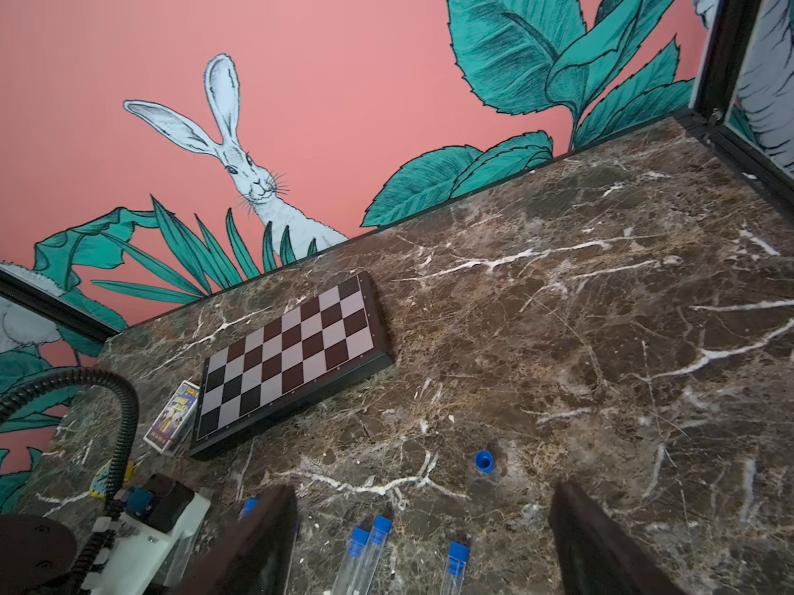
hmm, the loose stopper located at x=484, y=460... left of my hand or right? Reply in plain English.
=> Relative to my fingers, the loose stopper located at x=484, y=460 is on my right.
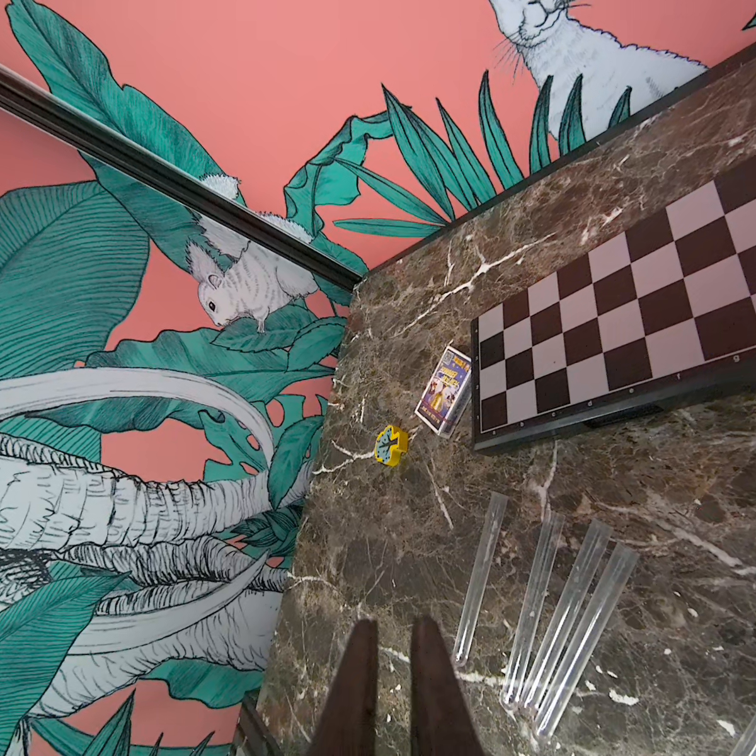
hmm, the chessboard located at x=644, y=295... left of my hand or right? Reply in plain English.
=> Relative to my fingers, the chessboard located at x=644, y=295 is on my right.
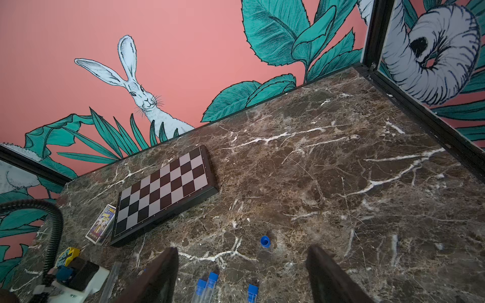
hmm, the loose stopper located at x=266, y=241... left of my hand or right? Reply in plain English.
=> Relative to my fingers, the loose stopper located at x=266, y=241 is on my right.
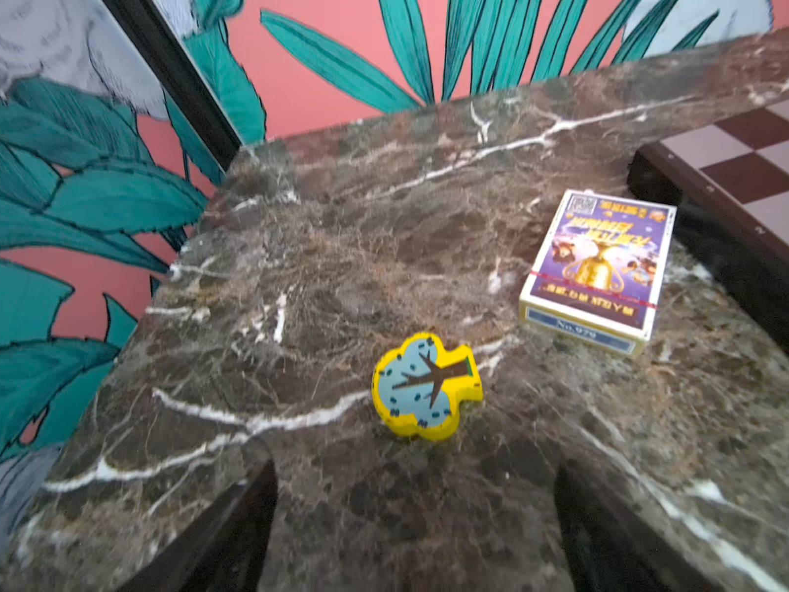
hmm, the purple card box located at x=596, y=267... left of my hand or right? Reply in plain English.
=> Relative to my fingers, the purple card box located at x=596, y=267 is on my right.
